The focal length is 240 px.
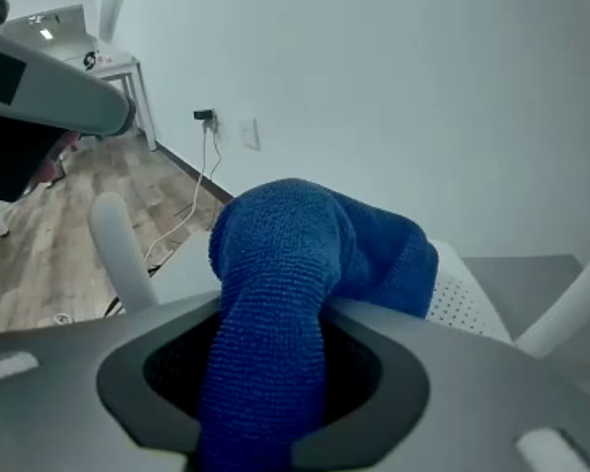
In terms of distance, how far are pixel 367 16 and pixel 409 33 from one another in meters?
0.075

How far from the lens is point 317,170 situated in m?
0.517

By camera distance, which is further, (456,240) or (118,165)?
(118,165)

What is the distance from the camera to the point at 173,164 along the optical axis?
4.908ft

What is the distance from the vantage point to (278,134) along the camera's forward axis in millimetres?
555

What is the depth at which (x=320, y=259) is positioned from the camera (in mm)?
91

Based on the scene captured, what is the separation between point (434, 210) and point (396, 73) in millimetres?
221

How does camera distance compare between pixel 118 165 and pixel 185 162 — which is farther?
pixel 118 165

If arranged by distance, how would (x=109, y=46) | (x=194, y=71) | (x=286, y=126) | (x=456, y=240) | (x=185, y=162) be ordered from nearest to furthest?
(x=456, y=240) < (x=286, y=126) < (x=194, y=71) < (x=185, y=162) < (x=109, y=46)

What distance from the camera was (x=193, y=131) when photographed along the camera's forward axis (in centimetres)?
100.0

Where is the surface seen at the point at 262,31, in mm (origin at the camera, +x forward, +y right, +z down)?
(421, -68, -452)

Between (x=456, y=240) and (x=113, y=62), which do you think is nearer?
(x=456, y=240)

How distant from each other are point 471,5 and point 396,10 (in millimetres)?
104

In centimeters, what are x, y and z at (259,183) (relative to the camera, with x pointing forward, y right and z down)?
(73.4, -10.9, -15.9)

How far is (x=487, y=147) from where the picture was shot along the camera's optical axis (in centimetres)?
26.5

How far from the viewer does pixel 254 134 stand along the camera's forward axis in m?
0.628

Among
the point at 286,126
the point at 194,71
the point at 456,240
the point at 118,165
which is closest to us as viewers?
the point at 456,240

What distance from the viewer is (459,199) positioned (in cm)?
33.0

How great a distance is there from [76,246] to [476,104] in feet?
4.303

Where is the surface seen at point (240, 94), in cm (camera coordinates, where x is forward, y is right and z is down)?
(59.4, -15.3, -39.0)

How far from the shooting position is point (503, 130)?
239mm

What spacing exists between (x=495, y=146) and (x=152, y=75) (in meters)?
1.752

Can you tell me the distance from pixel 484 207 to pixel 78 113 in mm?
434
